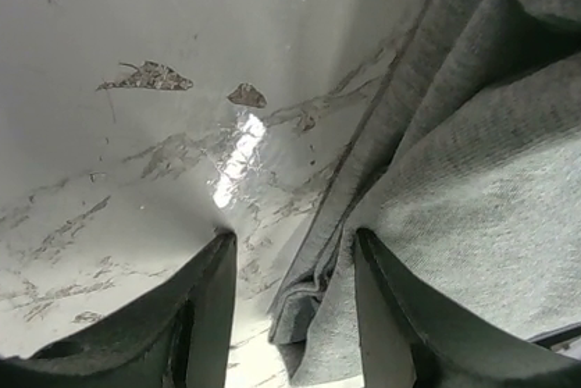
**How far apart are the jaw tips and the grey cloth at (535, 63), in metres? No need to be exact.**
Approx. 0.08 metres

